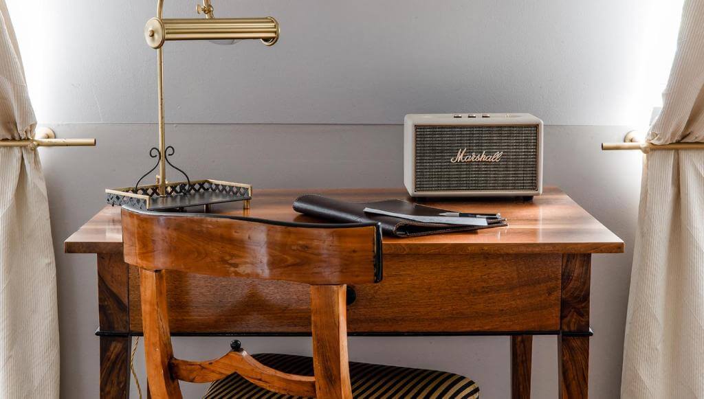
(1) Distance, the pen at (x=471, y=215) to the desk drawer at (x=379, y=303)? Reply in plain English.
Solution: Around 0.2 metres, point to point.
(2) Which item takes up more length in the real world, the marshall speaker or the desk drawer? Reply in plain English.
Solution: In real life, the desk drawer.
(3) From end to end, how long is the leather document folder? Reply in plain English.
Solution: About 0.4 metres, I think.
